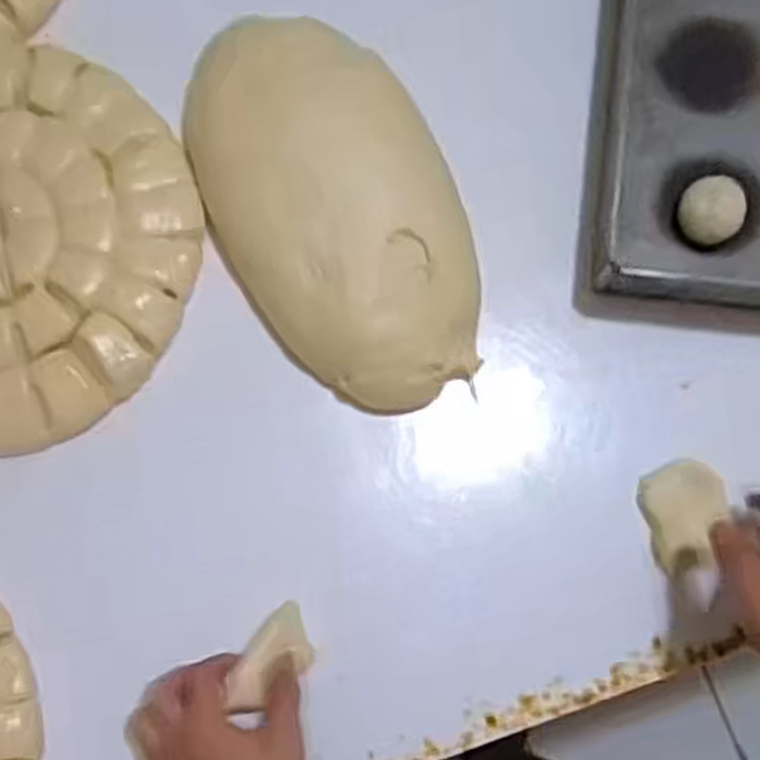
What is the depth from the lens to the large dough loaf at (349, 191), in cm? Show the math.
Edges: (239, 19), (432, 404)
Actual size parallel to the image plane ~ 31.7 cm
Apparent size = sqrt((432 - 239)**2 + (404 - 19)**2) = 431 px
Focal length ~ 890 px
Distance = focal length * actual size / apparent size = 890 * 31.7 / 431 = 65.5 cm
